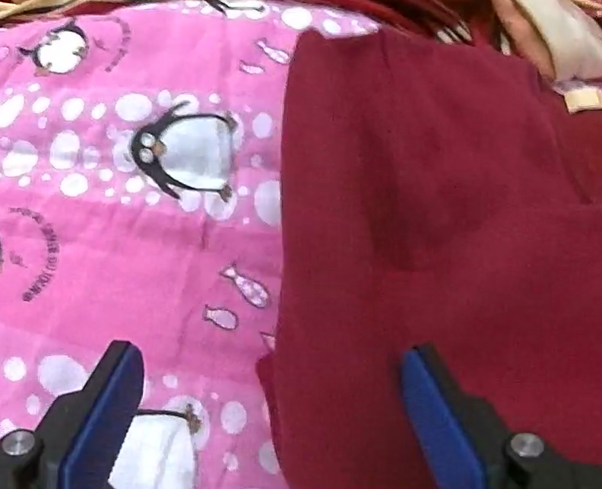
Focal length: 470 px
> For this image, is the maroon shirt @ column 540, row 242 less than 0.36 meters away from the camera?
yep
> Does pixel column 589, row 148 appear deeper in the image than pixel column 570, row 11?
nope
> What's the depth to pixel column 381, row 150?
0.202 meters
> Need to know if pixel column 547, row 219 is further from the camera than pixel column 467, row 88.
nope
